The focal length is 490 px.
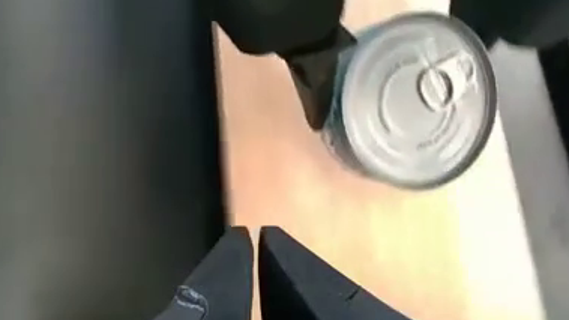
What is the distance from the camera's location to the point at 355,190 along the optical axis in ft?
1.032

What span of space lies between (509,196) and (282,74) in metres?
0.179

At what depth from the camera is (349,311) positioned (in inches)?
2.69

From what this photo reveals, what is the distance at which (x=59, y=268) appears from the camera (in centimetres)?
27.6

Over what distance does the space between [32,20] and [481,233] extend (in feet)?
1.093

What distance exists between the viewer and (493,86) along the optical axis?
0.819 feet

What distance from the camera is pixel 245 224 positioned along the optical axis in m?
0.283

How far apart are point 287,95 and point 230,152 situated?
0.056 metres

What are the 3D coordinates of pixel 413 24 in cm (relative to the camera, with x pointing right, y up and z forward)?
(6.0, 6.4, 24.2)

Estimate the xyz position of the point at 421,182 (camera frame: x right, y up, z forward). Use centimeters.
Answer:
(6.5, -1.1, 24.5)

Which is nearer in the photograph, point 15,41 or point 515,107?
point 15,41

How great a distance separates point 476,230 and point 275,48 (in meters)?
0.226

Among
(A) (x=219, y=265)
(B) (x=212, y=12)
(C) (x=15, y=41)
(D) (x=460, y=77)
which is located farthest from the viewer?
(C) (x=15, y=41)

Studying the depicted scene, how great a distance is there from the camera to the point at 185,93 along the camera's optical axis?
1.102 feet

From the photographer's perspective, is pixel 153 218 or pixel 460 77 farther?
pixel 153 218

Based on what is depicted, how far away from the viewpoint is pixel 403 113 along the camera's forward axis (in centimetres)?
24.1

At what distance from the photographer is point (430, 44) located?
243 mm

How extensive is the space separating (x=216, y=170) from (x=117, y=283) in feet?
0.321

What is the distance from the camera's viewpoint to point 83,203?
29.2 cm

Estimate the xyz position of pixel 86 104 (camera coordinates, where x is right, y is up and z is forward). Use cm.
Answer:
(-13.1, 3.7, 30.9)

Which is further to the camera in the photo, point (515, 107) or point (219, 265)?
point (515, 107)

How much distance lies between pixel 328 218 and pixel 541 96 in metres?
0.263

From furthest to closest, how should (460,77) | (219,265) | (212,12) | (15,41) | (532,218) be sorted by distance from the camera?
1. (532,218)
2. (15,41)
3. (460,77)
4. (212,12)
5. (219,265)
